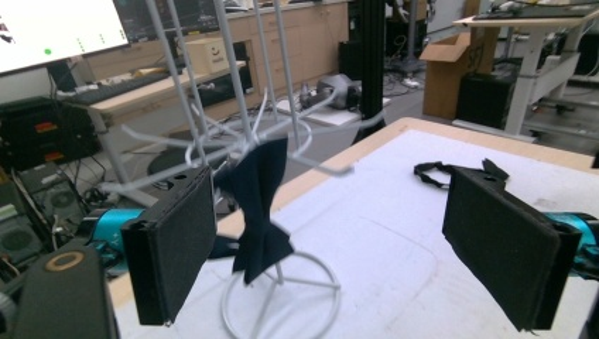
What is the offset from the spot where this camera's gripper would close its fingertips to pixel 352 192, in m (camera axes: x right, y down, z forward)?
(0.080, 0.033, 0.409)

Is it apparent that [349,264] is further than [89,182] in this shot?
No

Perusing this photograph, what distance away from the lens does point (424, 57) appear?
2.105 m

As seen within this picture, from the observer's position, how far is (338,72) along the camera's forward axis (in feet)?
11.339

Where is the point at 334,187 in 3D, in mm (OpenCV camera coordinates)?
(61, 32, 542)

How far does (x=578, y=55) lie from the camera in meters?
2.070

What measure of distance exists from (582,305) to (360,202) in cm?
27.7

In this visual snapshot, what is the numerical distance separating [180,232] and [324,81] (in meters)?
2.601

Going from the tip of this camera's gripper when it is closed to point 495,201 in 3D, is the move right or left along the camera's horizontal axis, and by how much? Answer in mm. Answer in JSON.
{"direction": "right", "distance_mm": 40}

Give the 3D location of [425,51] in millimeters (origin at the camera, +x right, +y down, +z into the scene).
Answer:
(878, -819, 2124)

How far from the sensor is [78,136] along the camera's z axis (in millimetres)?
2301

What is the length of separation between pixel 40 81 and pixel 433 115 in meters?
2.947

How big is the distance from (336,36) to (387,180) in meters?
3.142

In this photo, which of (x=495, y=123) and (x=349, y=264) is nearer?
(x=349, y=264)

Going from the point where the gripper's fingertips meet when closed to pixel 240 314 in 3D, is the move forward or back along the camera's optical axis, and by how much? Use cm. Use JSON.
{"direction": "forward", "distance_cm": 23.0}

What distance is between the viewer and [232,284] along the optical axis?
0.379 meters

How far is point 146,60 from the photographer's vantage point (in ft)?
7.201

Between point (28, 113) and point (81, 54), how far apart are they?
1.128 m

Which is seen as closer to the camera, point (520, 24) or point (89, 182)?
point (520, 24)

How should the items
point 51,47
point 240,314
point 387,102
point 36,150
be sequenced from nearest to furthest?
point 240,314
point 51,47
point 36,150
point 387,102

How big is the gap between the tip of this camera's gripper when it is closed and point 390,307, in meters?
0.275

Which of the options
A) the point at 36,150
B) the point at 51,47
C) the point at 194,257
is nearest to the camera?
the point at 194,257

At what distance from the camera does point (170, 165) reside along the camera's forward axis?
1158mm

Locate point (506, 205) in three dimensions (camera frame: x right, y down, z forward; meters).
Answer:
(0.050, 0.009, 0.073)

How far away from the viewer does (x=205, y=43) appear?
4.696ft

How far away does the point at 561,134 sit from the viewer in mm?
1851

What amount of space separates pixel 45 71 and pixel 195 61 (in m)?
1.574
